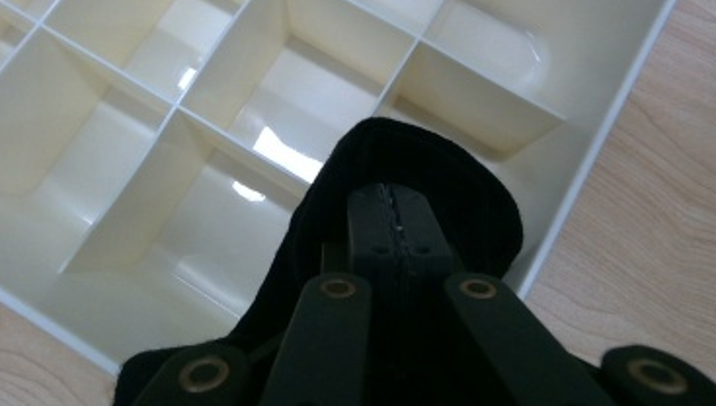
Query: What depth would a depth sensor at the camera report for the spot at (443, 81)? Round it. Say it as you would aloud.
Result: Six inches.
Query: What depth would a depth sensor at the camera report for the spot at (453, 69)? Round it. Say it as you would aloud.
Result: Six inches.
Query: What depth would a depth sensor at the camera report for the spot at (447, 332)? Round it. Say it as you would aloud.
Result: Three inches.
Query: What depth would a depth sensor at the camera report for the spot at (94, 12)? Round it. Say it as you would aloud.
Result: Six inches.
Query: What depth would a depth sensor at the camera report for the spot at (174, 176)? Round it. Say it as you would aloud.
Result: Seven inches.
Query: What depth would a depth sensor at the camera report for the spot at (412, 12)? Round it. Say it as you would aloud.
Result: Eight inches.
